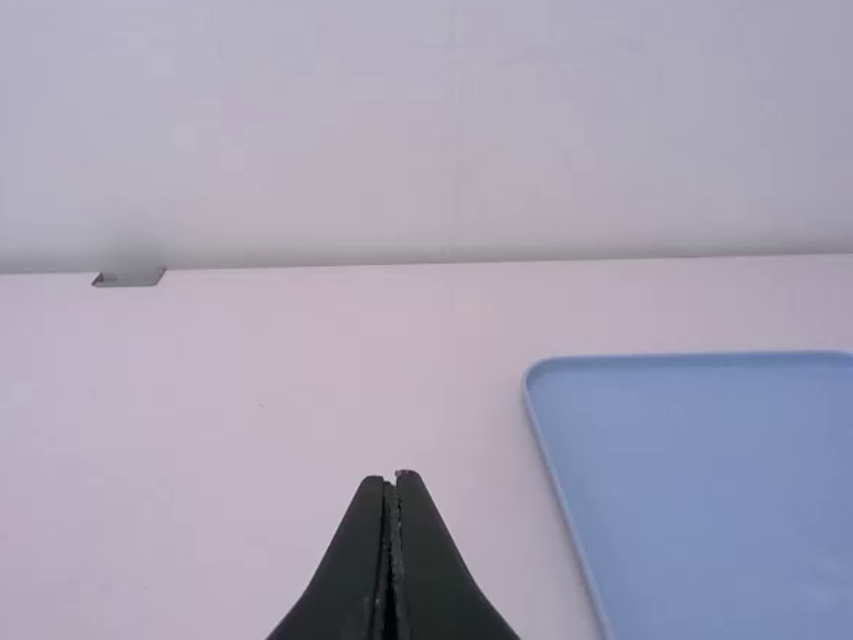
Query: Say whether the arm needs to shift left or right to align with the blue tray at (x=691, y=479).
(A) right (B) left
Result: (A)
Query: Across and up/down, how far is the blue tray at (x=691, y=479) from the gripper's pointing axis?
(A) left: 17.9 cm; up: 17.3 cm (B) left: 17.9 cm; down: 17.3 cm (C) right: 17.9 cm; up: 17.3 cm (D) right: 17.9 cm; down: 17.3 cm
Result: (D)
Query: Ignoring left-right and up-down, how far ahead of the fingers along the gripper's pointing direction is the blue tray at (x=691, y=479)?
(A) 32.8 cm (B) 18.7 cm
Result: (B)
